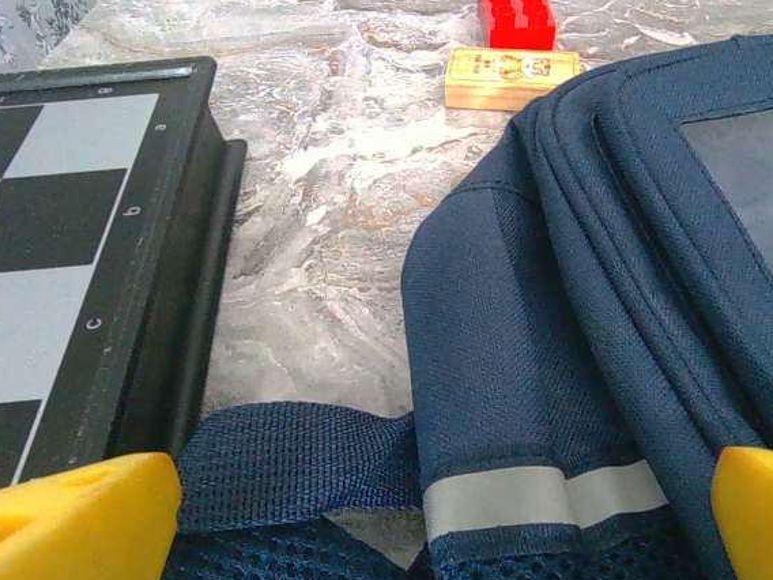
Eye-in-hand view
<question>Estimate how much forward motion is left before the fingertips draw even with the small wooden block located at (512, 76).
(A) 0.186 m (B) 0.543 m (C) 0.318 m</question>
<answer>A</answer>
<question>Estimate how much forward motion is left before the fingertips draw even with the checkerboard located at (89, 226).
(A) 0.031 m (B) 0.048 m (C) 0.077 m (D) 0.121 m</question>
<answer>C</answer>
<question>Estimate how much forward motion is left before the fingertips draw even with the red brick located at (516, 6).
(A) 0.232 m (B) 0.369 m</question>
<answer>A</answer>
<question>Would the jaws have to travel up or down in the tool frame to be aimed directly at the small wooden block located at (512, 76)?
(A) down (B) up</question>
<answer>B</answer>
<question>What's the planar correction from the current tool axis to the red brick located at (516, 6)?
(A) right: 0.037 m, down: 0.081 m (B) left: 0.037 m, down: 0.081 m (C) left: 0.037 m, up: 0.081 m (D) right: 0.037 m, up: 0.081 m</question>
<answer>D</answer>
